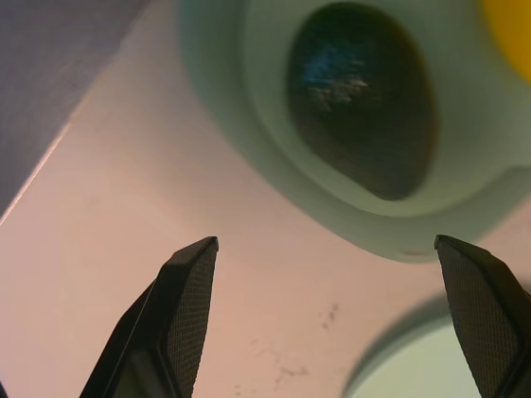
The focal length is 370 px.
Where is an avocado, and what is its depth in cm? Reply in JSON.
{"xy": [362, 99], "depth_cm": 19.0}
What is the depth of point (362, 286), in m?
0.236
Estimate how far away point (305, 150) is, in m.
0.198
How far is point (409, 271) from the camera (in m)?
0.234
